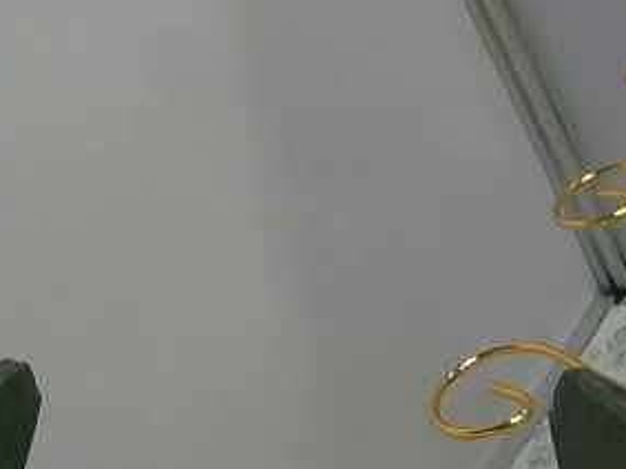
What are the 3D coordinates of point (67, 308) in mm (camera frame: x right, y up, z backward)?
(-148, -45, -515)

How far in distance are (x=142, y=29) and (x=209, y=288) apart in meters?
0.176

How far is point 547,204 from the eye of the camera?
0.846 meters

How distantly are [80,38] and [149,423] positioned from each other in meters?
0.246

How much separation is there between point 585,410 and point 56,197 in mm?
433

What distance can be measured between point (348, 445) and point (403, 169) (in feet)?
0.751

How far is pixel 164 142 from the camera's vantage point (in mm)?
569

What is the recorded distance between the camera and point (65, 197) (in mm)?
521

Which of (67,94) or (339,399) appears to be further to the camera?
(339,399)

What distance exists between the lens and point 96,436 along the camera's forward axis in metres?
0.520

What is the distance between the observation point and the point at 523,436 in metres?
0.750

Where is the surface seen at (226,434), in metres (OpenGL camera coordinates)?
(-0.059, -0.137, -0.583)

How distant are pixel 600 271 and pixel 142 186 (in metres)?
0.526

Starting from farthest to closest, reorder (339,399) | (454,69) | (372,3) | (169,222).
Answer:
(454,69) > (372,3) > (339,399) > (169,222)

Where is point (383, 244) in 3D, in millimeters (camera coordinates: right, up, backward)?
(56, -8, -693)

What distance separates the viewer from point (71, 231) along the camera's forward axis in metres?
0.522

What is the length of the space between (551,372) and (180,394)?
0.386 m

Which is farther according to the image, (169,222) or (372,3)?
(372,3)

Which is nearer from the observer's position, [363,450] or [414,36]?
[363,450]

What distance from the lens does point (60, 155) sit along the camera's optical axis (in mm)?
521

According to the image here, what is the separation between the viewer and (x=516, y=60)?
794 mm

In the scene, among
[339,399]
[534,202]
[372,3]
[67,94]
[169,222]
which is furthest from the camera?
[534,202]

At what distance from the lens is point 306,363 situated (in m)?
0.632
